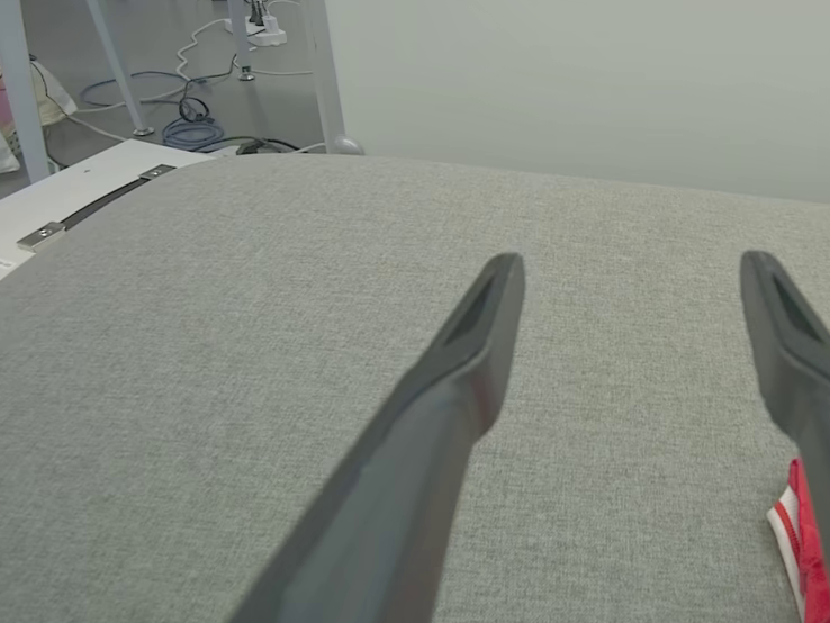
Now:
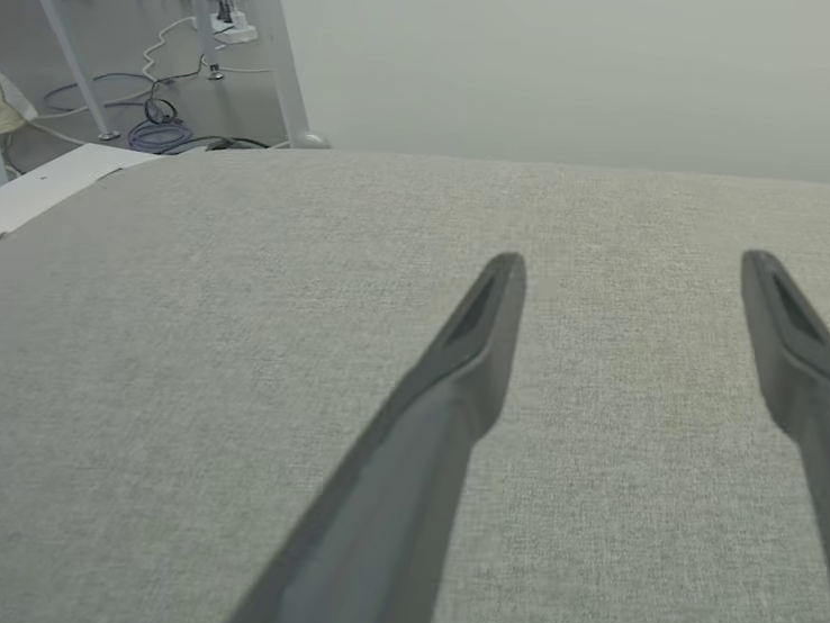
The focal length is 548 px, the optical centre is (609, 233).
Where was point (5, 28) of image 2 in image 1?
[44, 23]
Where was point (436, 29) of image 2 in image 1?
[473, 45]
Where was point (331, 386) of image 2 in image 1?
[388, 375]
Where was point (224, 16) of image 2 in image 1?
[256, 19]
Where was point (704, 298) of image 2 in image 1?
[727, 309]
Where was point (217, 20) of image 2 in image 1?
[250, 23]
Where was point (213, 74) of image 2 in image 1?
[244, 76]
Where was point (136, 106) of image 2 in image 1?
[170, 104]
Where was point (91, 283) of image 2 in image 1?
[163, 274]
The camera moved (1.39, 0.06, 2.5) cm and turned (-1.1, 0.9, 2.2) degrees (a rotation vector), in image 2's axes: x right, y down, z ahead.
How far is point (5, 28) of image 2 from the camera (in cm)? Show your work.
Same point in image 1: (44, 23)
Lens distortion: too large to triangulate
Depth ≈ 162.7 cm
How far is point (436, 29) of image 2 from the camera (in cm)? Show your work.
Same point in image 1: (473, 45)
Lens distortion: small
With the camera's turn undone = (473, 45) rotated by (1.1, -0.9, -2.2) degrees = (455, 38)
Parallax in x = 455 - 436 = 19 px
Pixels from centre = 455 - 609 = -154 px
Depth = (focal length × move right - pixels from centre × move ahead) / parallax = (548 × 1.39 - (-154) × 2.5) / 19 = (761.72 - (-385)) / 19 = 1146.72 / 19 = 60.4 cm
